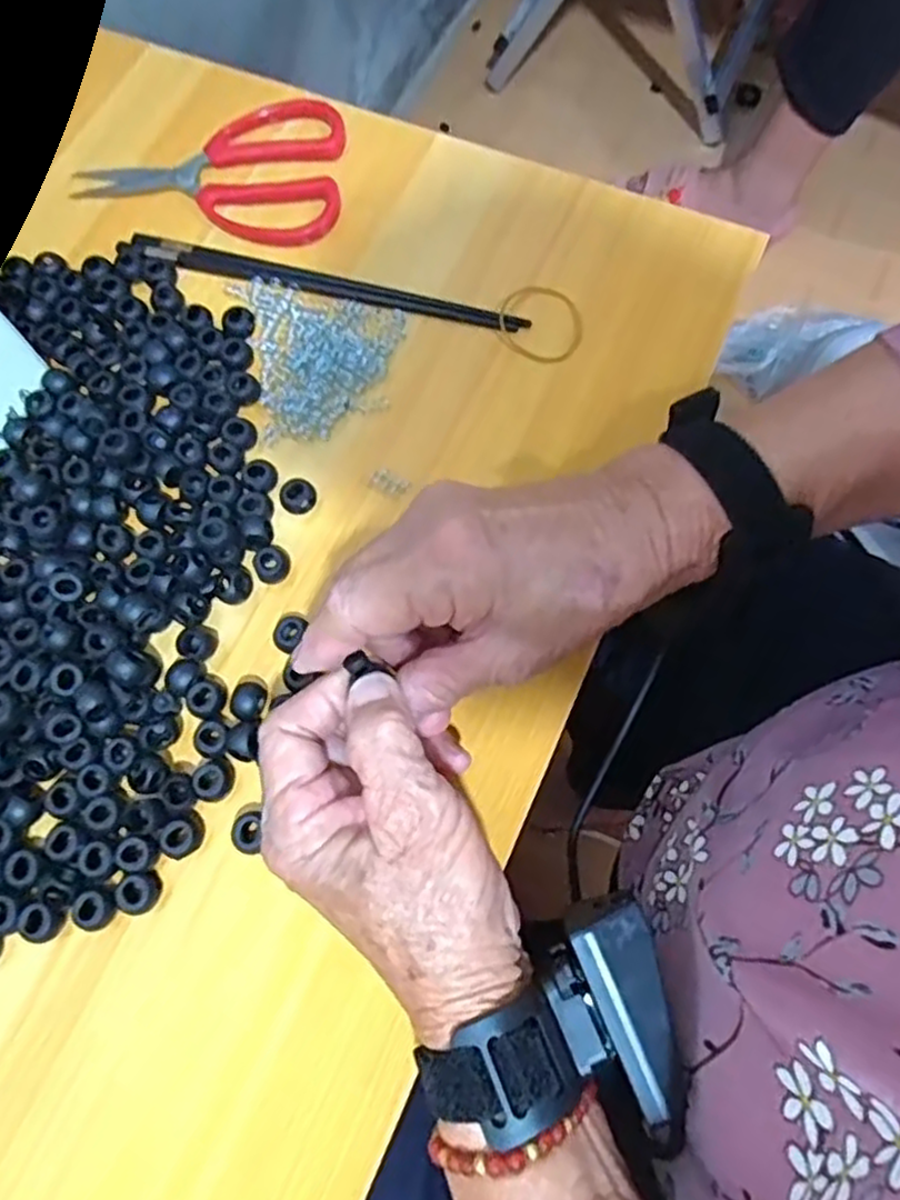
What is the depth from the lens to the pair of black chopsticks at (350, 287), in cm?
41.5
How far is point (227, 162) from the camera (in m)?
0.438
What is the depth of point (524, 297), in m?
0.404
